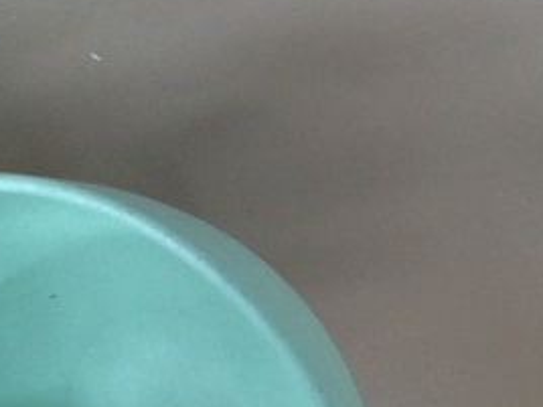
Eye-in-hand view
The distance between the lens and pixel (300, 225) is 17.0 in.
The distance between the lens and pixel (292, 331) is 5.8 in.
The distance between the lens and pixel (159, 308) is 7.6 in.
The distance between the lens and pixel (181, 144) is 17.2 in.
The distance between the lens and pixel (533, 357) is 16.5 in.
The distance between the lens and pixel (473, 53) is 14.9 in.
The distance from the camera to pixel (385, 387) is 17.7 in.
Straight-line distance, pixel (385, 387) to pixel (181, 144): 7.0 in.
